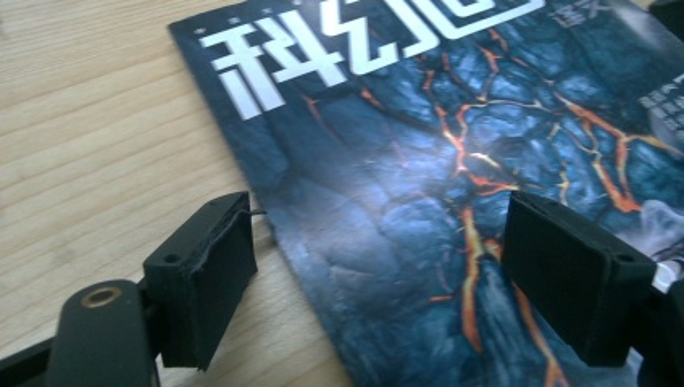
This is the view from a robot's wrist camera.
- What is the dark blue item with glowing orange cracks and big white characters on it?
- A magazine
- Give me the range from the camera to the point at (504, 186). Tell me briefly.
- Maybe 0.115 m.
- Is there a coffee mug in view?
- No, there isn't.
- Compare the point at (379, 70) with the point at (497, 237): which one is closer to the camera? Tell me briefly.
- The point at (497, 237) is closer to the camera.
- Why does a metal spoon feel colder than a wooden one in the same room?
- Metal conducts heat away from your hand faster than wood does.
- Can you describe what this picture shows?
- Two black gripper fingers are above a magazine with a blue, lava-cracked cover and white Chinese characters, lying on a light wooden surface.
